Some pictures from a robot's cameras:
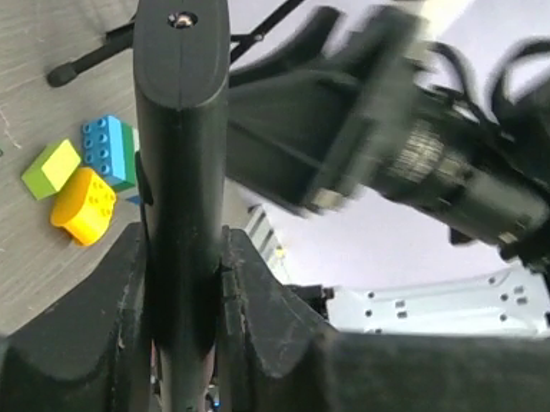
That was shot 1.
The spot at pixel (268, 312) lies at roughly 3.6 inches from the camera.
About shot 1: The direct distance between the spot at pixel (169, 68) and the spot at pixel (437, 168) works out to 9.7 inches.
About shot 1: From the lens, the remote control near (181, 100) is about 3.3 inches away.
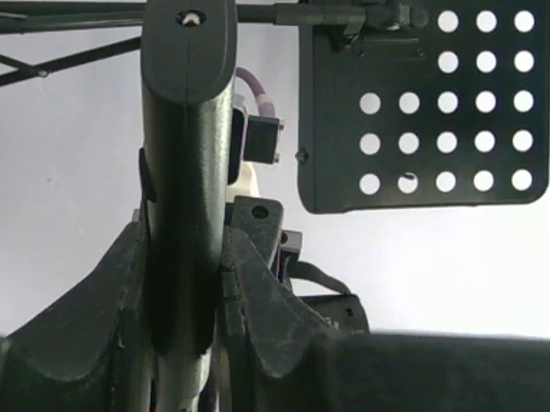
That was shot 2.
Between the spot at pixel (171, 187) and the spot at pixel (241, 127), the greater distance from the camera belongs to the spot at pixel (241, 127).
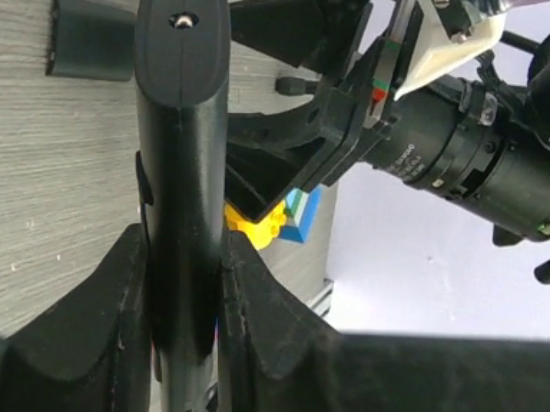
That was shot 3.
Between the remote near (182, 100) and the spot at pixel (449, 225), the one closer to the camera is the remote near (182, 100).
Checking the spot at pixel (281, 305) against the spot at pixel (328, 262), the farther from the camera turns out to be the spot at pixel (328, 262).
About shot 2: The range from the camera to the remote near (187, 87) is 3.4 inches.
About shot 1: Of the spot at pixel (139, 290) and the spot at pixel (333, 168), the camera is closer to the spot at pixel (139, 290).
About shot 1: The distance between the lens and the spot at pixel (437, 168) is 12.4 inches.
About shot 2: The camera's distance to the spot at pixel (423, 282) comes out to 39.3 inches.
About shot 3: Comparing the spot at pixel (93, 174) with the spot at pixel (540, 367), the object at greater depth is the spot at pixel (93, 174).
